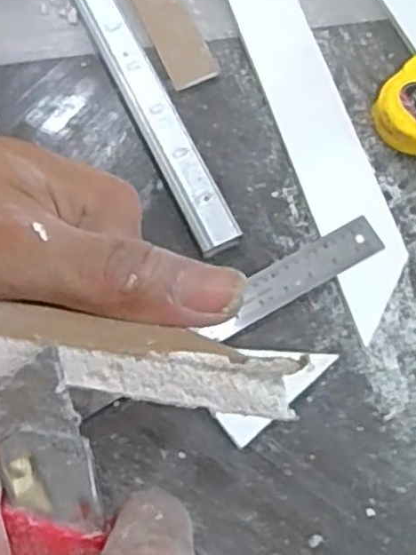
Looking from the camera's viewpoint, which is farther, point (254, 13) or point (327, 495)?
point (254, 13)

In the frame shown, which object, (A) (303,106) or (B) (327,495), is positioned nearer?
(B) (327,495)

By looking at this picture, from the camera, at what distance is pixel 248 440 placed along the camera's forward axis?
0.592 m

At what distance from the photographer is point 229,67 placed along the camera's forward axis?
694 mm

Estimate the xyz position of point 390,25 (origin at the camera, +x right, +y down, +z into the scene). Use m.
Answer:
(0.196, -0.270, 0.716)

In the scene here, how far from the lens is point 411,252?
0.655 meters

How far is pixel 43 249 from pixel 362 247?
50.0cm

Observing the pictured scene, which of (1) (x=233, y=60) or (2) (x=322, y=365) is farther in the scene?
(1) (x=233, y=60)

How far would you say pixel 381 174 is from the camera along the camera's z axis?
0.674m

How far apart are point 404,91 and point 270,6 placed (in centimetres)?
17.9

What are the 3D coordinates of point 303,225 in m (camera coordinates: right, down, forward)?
(0.090, -0.050, 0.653)

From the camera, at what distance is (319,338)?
628 millimetres

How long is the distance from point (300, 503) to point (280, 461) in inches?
1.42

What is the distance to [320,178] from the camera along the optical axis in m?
0.684

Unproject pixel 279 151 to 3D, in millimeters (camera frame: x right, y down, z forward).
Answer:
(71, -126, 676)

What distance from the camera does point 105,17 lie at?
0.678 meters

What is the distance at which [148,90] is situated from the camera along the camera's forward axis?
669mm

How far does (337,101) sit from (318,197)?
106 millimetres

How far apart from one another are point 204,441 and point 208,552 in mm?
83

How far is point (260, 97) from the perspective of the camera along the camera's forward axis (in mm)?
688

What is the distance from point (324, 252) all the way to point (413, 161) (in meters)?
0.142
